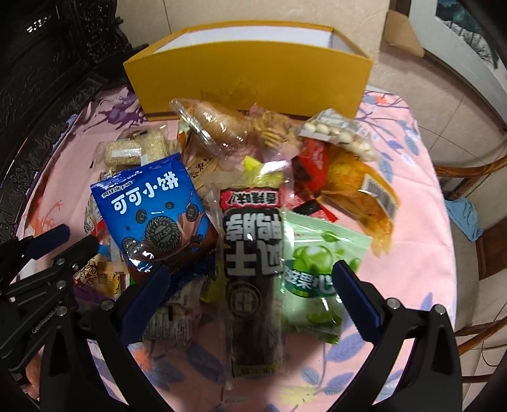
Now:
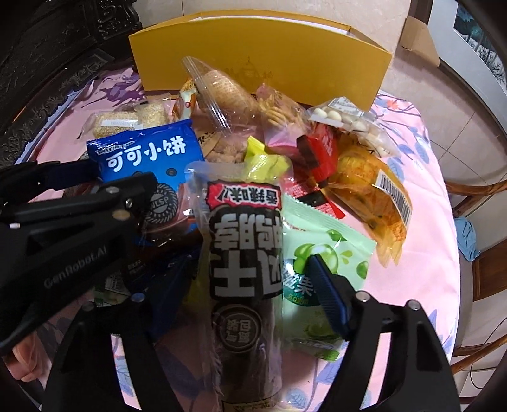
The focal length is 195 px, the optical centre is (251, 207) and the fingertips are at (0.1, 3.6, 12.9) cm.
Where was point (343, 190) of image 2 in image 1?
[335, 195]
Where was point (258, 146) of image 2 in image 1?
[255, 163]
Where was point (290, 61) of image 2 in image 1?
[278, 79]
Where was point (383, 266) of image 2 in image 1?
[377, 256]
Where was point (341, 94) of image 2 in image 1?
[328, 105]
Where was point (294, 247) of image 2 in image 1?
[293, 250]
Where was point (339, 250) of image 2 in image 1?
[333, 250]
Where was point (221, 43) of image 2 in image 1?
[212, 67]
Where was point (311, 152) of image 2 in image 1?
[303, 169]
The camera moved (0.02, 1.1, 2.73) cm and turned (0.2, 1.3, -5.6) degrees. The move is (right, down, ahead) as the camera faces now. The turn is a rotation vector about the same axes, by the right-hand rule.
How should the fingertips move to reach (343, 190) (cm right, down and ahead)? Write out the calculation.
Same point in image 1: (335, 195)
Lens distortion: too large to triangulate
Depth ~ 14.5 cm
Right of the camera ~ 7.4 cm
Down from the camera ~ -1.4 cm
From the fingertips = (right, down, depth) - fingertips = (7.4, -1.4, 14.5) - (0.1, 3.6, 12.9) = (7.3, -5.0, 1.6) cm
Between the fingers? no
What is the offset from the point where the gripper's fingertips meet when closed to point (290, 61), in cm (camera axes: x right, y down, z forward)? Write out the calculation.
Same point in image 1: (278, 79)
Lens distortion: too large to triangulate
Depth ~ 16.2 cm
Right of the camera ~ 4.2 cm
Down from the camera ~ -15.6 cm
From the fingertips = (right, down, depth) - fingertips = (4.2, -15.6, 16.2) - (0.1, 3.6, 12.9) = (4.1, -19.2, 3.3) cm
Between the fingers? no
